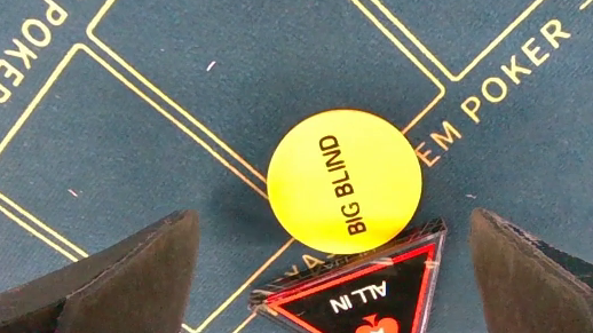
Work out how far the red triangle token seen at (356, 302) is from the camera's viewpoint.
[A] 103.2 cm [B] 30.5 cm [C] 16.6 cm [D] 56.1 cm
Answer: [C]
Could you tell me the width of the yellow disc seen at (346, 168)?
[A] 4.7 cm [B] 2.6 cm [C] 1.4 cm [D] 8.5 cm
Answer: [A]
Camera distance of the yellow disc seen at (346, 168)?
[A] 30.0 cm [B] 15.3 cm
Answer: [B]
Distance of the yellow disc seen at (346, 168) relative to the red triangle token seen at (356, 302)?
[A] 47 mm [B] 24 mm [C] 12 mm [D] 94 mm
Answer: [A]
